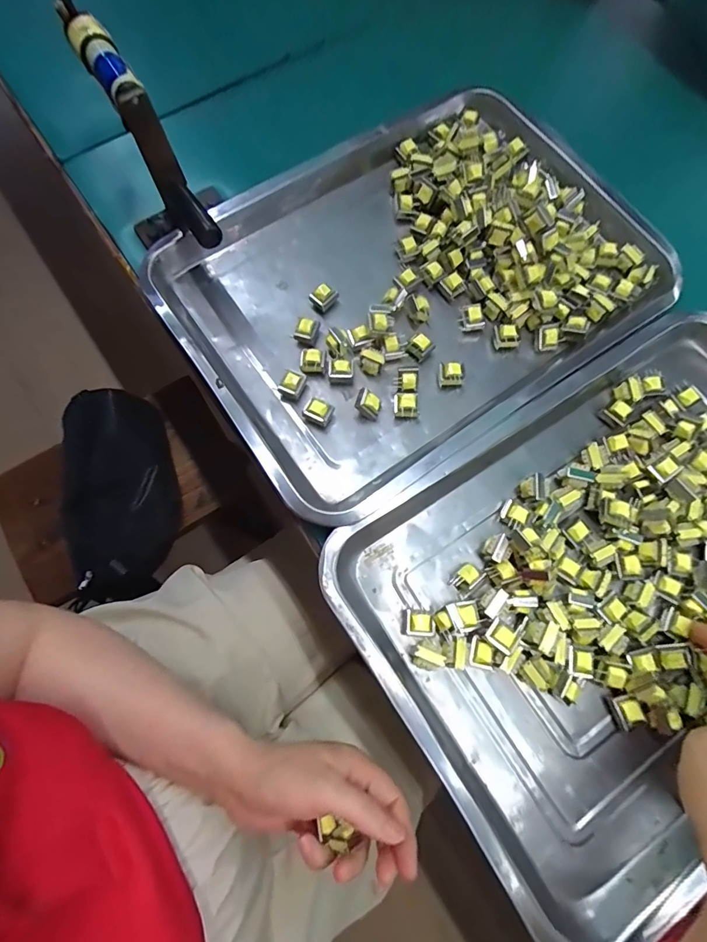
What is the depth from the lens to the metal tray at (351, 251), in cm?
36.6
